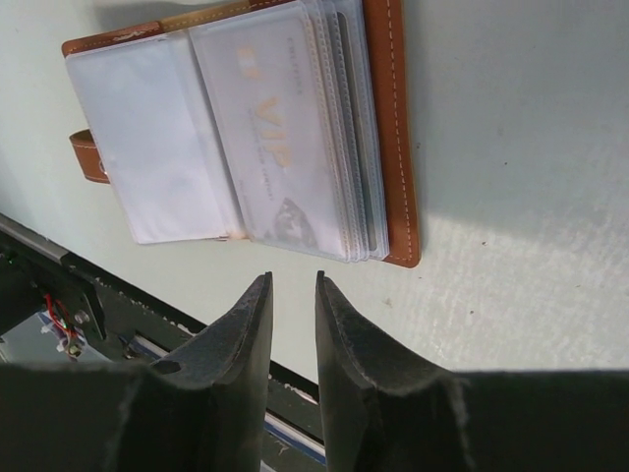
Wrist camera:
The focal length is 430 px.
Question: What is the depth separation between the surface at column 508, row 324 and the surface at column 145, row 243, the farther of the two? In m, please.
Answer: 0.051 meters.

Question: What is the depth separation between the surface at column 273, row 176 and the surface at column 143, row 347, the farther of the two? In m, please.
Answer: 0.194 meters.

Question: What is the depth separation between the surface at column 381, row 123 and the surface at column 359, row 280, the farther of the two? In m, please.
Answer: 0.053 meters.

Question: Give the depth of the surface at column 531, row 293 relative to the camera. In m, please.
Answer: 0.155 meters.

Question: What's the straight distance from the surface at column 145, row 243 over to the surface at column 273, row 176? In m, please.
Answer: 0.091 meters.

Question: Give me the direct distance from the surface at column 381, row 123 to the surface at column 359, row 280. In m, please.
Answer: 0.079 meters.

